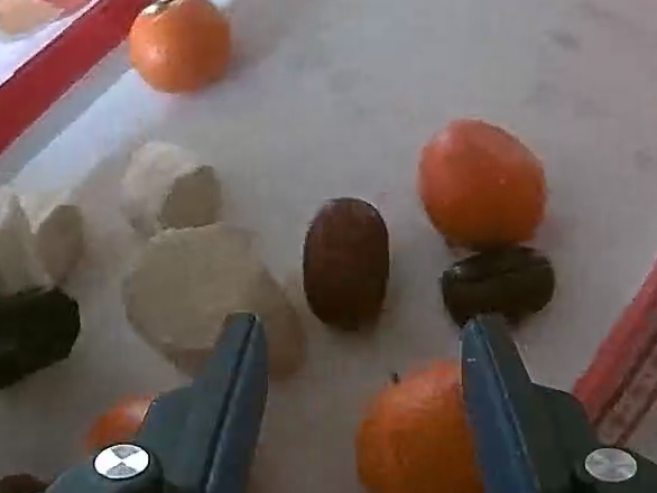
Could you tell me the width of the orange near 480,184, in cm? About 3.1 centimetres across.
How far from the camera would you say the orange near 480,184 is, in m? 0.159 metres, roughly.
